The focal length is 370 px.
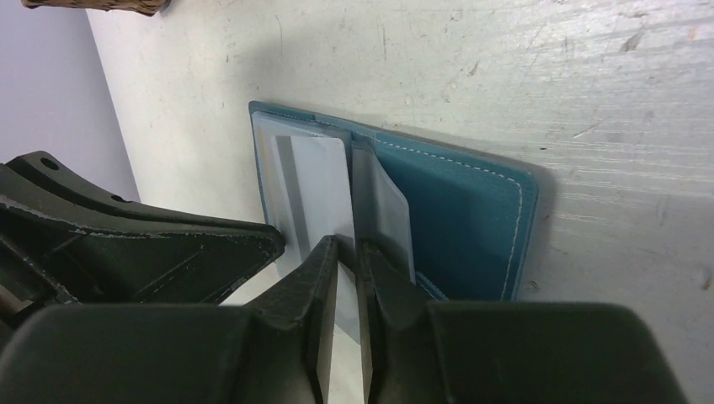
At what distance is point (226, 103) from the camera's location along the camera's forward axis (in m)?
0.238

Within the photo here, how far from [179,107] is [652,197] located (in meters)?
0.334

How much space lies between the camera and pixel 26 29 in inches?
20.89

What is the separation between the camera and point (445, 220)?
121 mm

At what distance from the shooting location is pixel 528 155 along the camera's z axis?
0.318 ft

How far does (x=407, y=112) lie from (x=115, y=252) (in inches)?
5.33

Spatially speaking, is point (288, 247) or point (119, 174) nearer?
point (288, 247)

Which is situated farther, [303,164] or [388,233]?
[303,164]

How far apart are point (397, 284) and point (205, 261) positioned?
113 millimetres

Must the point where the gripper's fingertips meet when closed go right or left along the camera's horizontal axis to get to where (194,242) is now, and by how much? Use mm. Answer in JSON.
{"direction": "left", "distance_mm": 70}

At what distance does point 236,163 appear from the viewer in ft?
0.826

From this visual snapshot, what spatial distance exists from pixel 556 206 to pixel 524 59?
0.038 m

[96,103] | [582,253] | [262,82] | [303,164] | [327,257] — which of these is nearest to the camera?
[582,253]

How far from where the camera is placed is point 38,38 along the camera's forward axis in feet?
1.769

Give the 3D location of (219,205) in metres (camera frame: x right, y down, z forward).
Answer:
(-0.112, 0.004, 0.304)

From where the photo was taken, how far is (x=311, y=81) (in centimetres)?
16.2

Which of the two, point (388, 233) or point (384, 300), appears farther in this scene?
point (388, 233)

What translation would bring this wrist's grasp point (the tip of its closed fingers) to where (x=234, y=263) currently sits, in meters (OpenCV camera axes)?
(-0.055, 0.012, 0.028)

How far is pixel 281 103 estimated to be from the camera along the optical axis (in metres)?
0.185

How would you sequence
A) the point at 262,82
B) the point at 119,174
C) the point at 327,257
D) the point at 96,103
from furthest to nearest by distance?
1. the point at 119,174
2. the point at 96,103
3. the point at 262,82
4. the point at 327,257

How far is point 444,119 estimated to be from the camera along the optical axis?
0.114 m

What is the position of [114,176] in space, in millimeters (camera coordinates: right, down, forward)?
(-419, -44, 633)

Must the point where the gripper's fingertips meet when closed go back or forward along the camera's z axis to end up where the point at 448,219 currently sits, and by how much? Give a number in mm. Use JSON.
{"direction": "back", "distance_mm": 29}

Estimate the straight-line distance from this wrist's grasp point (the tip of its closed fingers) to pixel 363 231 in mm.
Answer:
10

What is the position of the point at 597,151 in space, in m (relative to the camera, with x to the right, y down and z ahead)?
(0.057, -0.011, 0.084)

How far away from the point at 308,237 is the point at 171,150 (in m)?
0.269

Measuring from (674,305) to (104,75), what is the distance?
74.4cm
